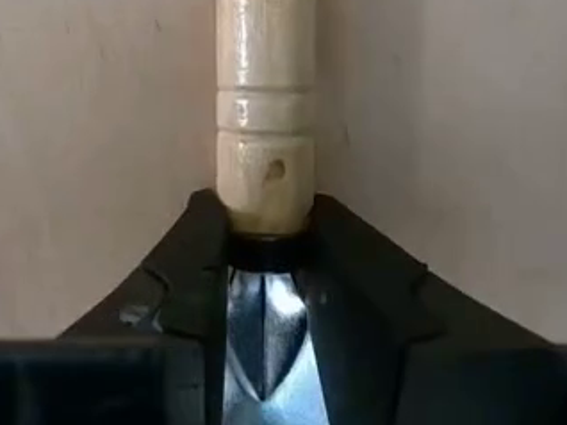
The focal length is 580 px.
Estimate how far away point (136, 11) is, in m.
0.100
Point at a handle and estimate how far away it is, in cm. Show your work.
Position in the image: (262, 74)
Edges: (216, 21), (314, 21)
Size in the image = 314 − 216 = 98 px
Real size ≈ 1.5 cm
Depth = focal length × real size ÷ size in the image = 580 × 1.5 ÷ 98 = 8.9 cm
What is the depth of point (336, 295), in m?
0.078
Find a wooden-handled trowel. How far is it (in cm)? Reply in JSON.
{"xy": [262, 2], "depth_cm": 8.9}
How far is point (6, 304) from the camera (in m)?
0.104
